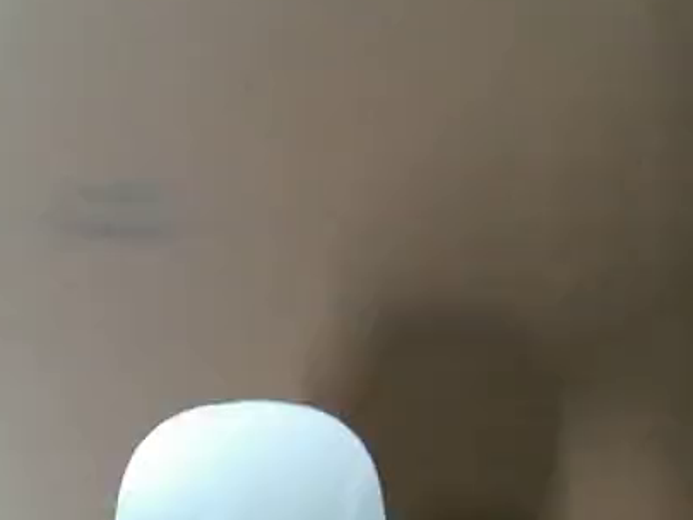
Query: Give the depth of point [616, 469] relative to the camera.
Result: Approximately 19.2 centimetres.
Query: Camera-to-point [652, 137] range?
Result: Approximately 20.0 centimetres.
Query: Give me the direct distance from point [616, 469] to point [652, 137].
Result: Approximately 9.6 centimetres.
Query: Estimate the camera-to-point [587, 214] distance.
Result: Approximately 19.7 centimetres.
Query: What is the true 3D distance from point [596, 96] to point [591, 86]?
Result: Approximately 0.3 centimetres.
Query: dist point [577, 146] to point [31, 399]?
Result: Approximately 17.4 centimetres.
